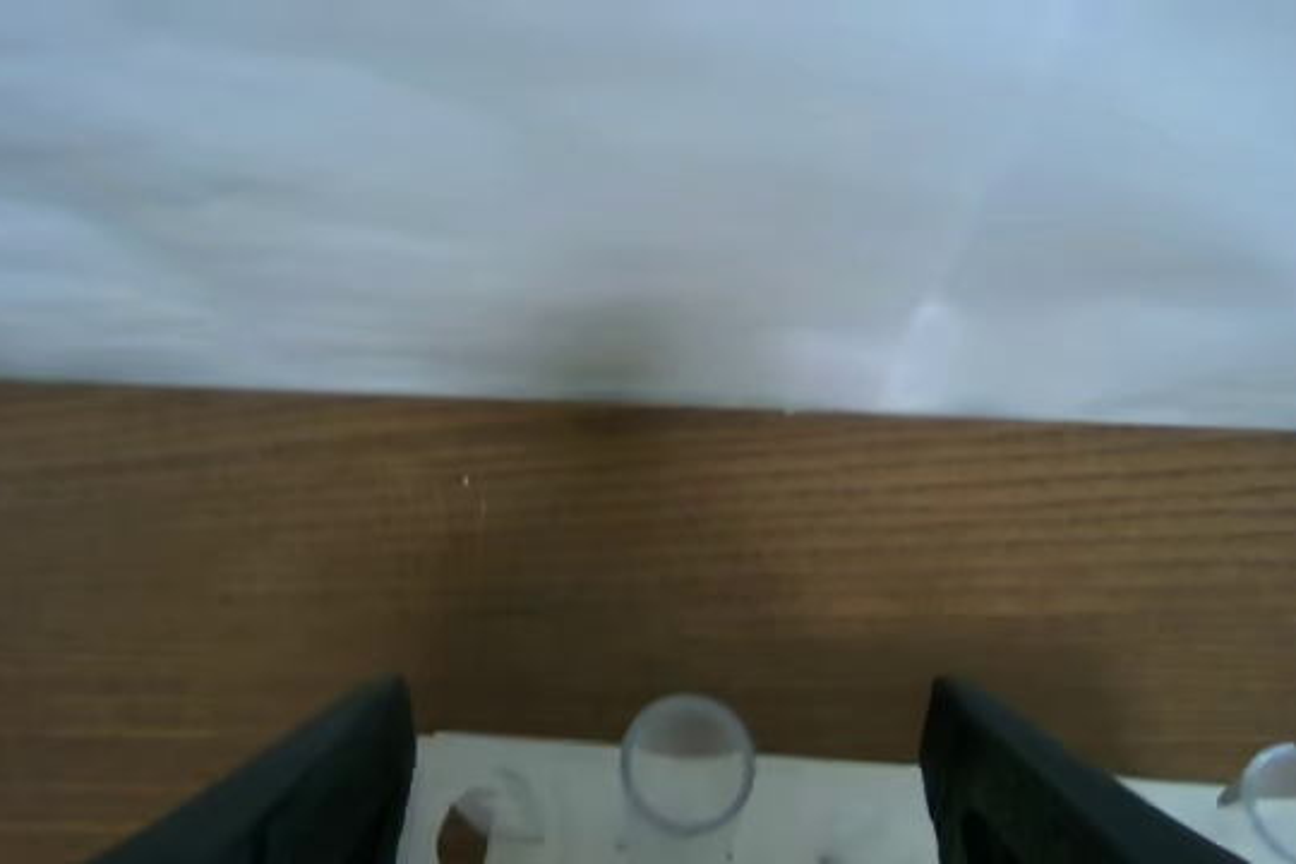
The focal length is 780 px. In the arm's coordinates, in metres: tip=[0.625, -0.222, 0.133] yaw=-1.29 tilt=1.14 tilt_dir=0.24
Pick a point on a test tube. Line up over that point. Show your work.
Test tube: at (666, 769)
Spot straight below the gripper: (655, 803)
Gap right in the picture ≈ 0.002 m
Gap up in the picture ≈ 0.006 m
Picture right, in the arm's axes = (cos(yaw), sin(yaw)) = (cos(-1.29), sin(-1.29)) = (0.277, -0.961)
Picture up, in the arm's axes = (-sin(yaw), cos(yaw)) = (0.961, 0.277)
Move = gap right × picture right + gap up × picture up = 0.002 × (0.277, -0.961) + 0.006 × (0.961, 0.277) = (0.006, 0.000) m
Goal = tip + move = (0.625, -0.222) + (0.006, 0.000) = (0.631, -0.222) m
Distance to move = √(0.006² + 0.000²) = 0.006 m
Lined up before the move (within 0.02 m)? 0.006 < 0.02, so yes
